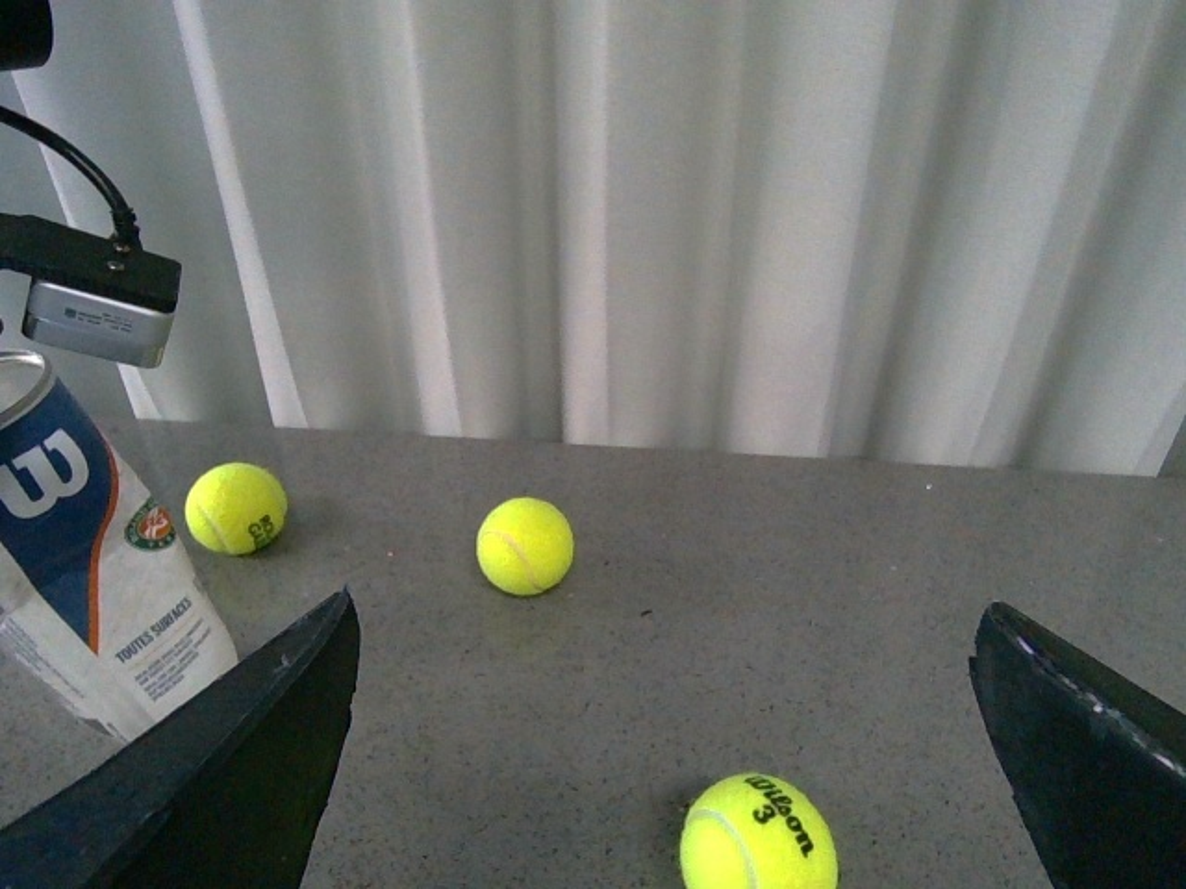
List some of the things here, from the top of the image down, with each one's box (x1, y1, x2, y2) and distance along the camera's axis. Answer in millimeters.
tennis ball can: [0, 350, 237, 741], 293 mm
yellow tennis ball: [185, 463, 287, 556], 532 mm
yellow tennis ball: [476, 496, 574, 596], 496 mm
yellow tennis ball: [680, 772, 838, 889], 306 mm

